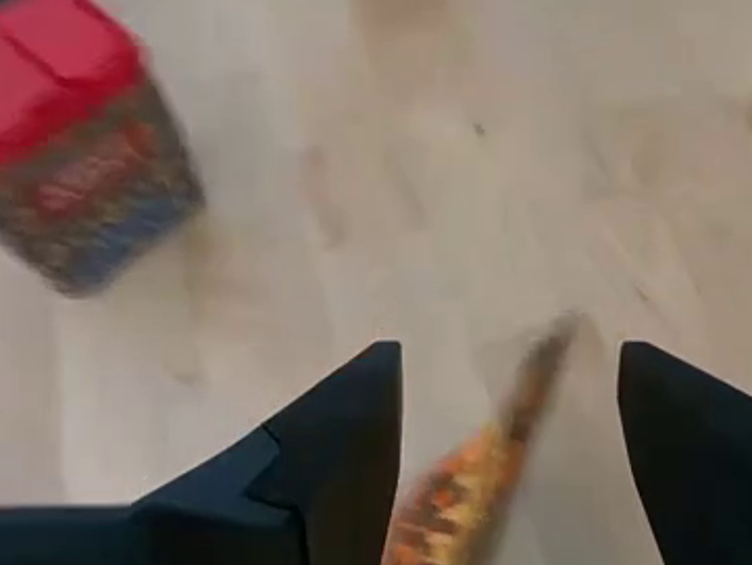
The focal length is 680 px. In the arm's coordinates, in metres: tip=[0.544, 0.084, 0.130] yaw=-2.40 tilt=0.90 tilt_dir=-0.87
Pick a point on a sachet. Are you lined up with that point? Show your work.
Sachet: at (459, 493)
Where the gripper would land if it went straight down: (467, 523)
Gap right in the image ≈ -0.003 m
Gap up in the image ≈ 0.009 m
Image right, in the arm's axes = (cos(yaw), sin(yaw)) = (cos(-2.40), sin(-2.40)) = (-0.737, -0.675)
Image up, in the arm's axes = (-sin(yaw), cos(yaw)) = (0.675, -0.737)
Move = gap right * image right + gap up * image up = -0.003 * (-0.737, -0.675) + 0.009 * (0.675, -0.737) = (0.008, -0.005) m
Target = tip + move = (0.544, 0.084) + (0.008, -0.005) = (0.552, 0.079) m
Distance to move = sqrt(0.008^2 + (-0.005)^2) = 0.009 m
Lined up (within 0.02 m)? 0.009 < 0.02, so yes
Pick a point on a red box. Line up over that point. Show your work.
Red box: at (44, 142)
Where the gripper would land if it went straight down: (467, 523)
Gap right in the image ≈ -0.123 m
Gap up in the image ≈ 0.085 m
Image right, in the arm's axes = (cos(yaw), sin(yaw)) = (cos(-2.40), sin(-2.40)) = (-0.737, -0.675)
Image up, in the arm's axes = (-sin(yaw), cos(yaw)) = (0.675, -0.737)
Move = gap right * image right + gap up * image up = -0.123 * (-0.737, -0.675) + 0.085 * (0.675, -0.737) = (0.148, 0.020) m
Target = tip + move = (0.544, 0.084) + (0.148, 0.020) = (0.692, 0.104) m
Distance to move = sqrt(0.148^2 + 0.020^2) = 0.149 m
Already lined up (within 0.02 m)? 0.149 >= 0.02, so no
